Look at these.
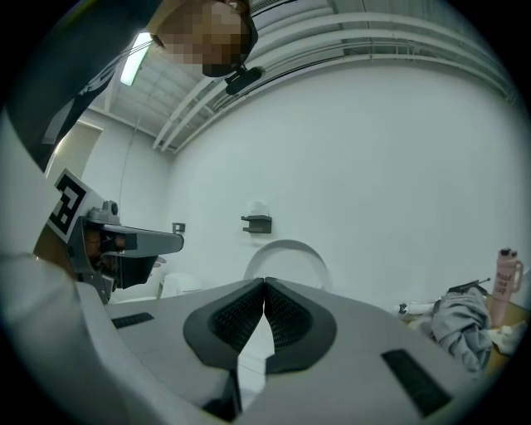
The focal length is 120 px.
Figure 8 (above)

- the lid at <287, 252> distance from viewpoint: 0.48m
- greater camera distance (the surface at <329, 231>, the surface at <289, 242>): the surface at <329, 231>
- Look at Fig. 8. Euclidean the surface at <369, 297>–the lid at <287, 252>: 0.46m
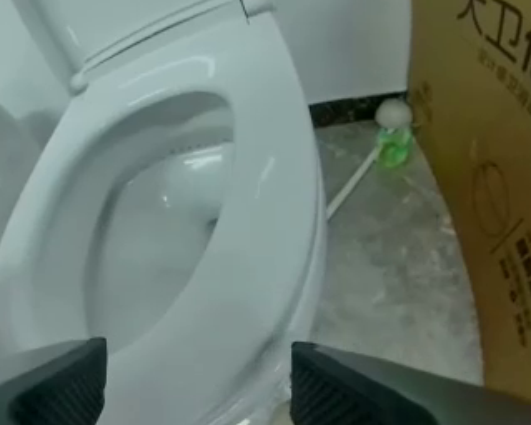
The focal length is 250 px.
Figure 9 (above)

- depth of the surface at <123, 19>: 0.31m
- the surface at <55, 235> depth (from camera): 0.22m
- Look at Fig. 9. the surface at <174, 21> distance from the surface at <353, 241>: 0.56m
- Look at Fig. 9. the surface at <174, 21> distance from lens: 0.31m
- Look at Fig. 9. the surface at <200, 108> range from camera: 0.32m
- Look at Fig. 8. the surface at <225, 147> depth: 1.20m
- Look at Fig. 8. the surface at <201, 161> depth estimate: 1.42m
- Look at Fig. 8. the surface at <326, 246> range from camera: 0.57m
